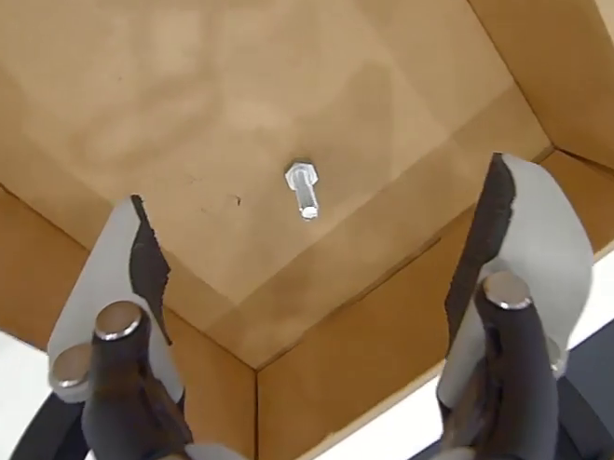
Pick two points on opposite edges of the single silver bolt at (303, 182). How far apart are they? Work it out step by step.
Physical span ≈ 2.8 cm
Endpoints: (294, 161), (318, 216)
Apparent span = √((318 − 294)² + (216 − 161)²) = 60 px
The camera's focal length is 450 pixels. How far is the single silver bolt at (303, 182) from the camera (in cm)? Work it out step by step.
Depth = focal length × physical span ÷ apparent span = 450 × 2.8 ÷ 60 = 21.0 cm
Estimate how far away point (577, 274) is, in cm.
9.0
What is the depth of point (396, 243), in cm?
23.0
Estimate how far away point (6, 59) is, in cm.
17.1
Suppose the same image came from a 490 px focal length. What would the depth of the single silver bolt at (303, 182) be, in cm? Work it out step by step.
Depth = focal length × physical span ÷ apparent span = 490 × 2.8 ÷ 60 = 22.9 cm
